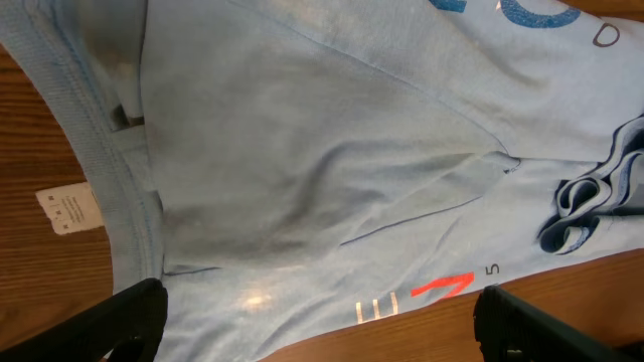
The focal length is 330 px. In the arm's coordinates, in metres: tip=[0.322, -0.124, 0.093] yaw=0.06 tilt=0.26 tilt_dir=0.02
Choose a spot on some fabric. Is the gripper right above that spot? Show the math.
Fabric: at (327, 187)
Where the gripper would land: (276, 164)
Gap right in the picture ≈ 0.029 m
Gap up in the picture ≈ -0.016 m
Picture right, in the arm's axes = (cos(yaw), sin(yaw)) = (cos(0.06), sin(0.06)) = (0.998, 0.060)
Picture up, in the arm's axes = (-sin(yaw), cos(yaw)) = (-0.060, 0.998)
Move = gap right · picture right + gap up · picture up = 0.029 · (0.998, 0.060) + (-0.016) · (-0.060, 0.998) = (0.030, -0.014) m
Target = tip + move = (0.322, -0.124) + (0.030, -0.014) = (0.352, -0.138) m
Distance to move = √(0.030² + (-0.014)²) = 0.033 m
Lined up (within 0.02 m)? 0.033 ≥ 0.02, so no
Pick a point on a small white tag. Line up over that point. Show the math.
Small white tag: at (67, 201)
Where the gripper would land: (276, 164)
Gap right in the picture ≈ -0.106 m
Gap up in the picture ≈ -0.011 m
Picture right, in the arm's axes = (cos(yaw), sin(yaw)) = (cos(0.06), sin(0.06)) = (0.998, 0.060)
Picture up, in the arm's axes = (-sin(yaw), cos(yaw)) = (-0.060, 0.998)
Move = gap right · picture right + gap up · picture up = -0.106 · (0.998, 0.060) + (-0.011) · (-0.060, 0.998) = (-0.105, -0.017) m
Target = tip + move = (0.322, -0.124) + (-0.105, -0.017) = (0.217, -0.141) m
Distance to move = √((-0.105)² + (-0.017)²) = 0.106 m
Lined up to begin with (within 0.02 m)? 0.106 ≥ 0.02, so no
